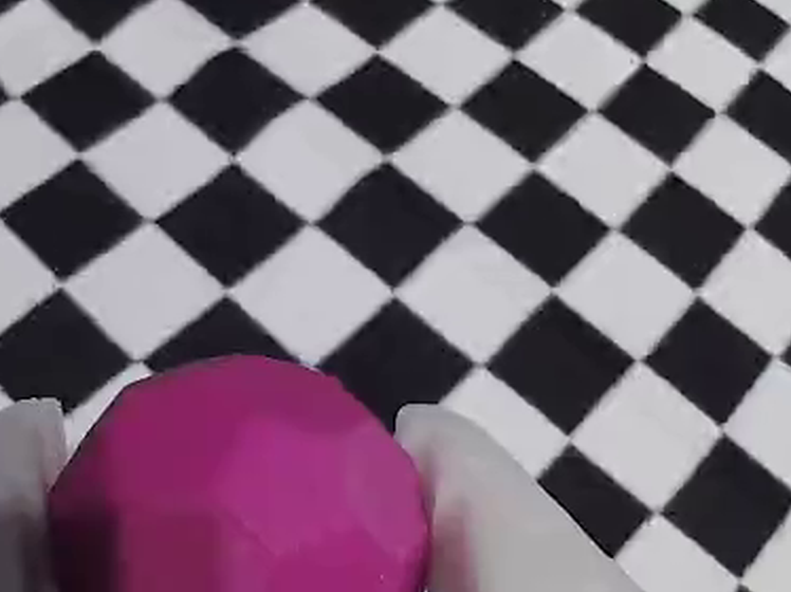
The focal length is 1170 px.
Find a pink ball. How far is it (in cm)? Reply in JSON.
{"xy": [237, 516], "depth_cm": 9.3}
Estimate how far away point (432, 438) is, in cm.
11.0
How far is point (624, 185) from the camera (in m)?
0.217
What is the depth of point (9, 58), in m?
0.229
